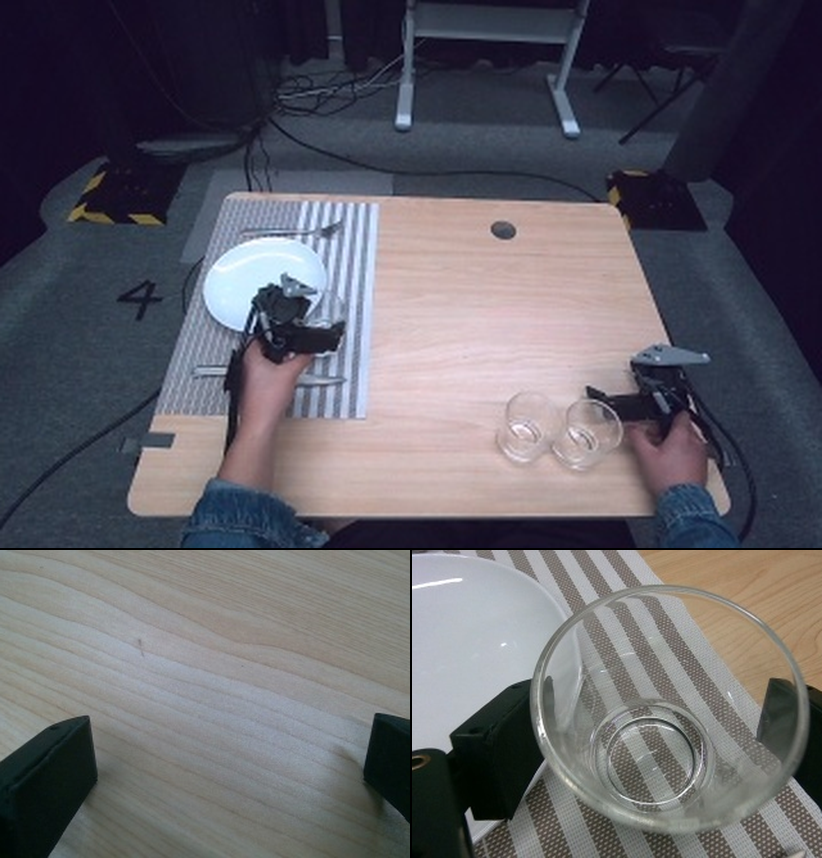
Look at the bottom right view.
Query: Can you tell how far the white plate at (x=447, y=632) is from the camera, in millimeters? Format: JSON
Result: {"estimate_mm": 191}
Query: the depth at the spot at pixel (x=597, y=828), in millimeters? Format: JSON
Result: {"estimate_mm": 135}
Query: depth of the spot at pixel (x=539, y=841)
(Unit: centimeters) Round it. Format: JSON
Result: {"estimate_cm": 13}
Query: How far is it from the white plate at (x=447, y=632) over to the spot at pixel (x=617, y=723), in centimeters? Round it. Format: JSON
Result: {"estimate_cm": 13}
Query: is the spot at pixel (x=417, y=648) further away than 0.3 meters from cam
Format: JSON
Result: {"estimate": false}
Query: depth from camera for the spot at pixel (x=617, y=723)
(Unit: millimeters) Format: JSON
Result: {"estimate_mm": 153}
